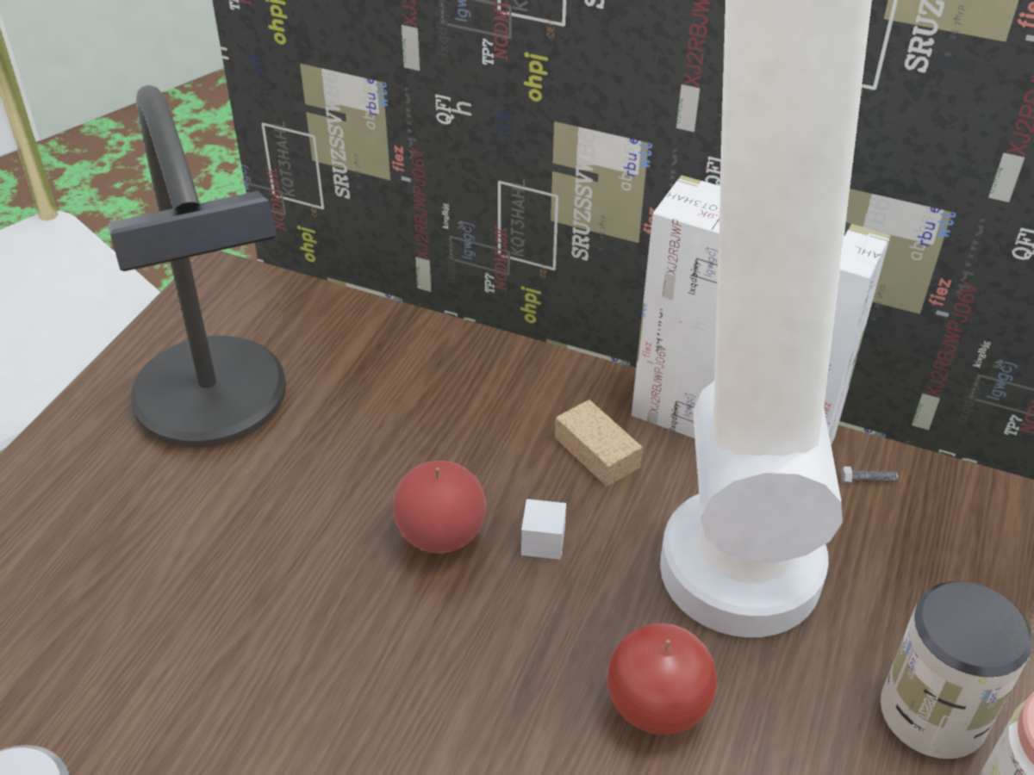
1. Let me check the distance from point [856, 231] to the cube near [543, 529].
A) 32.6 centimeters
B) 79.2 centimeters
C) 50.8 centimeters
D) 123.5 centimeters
A
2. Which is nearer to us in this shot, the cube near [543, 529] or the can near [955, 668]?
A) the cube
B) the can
B
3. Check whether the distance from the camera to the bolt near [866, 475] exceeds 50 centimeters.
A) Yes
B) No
A
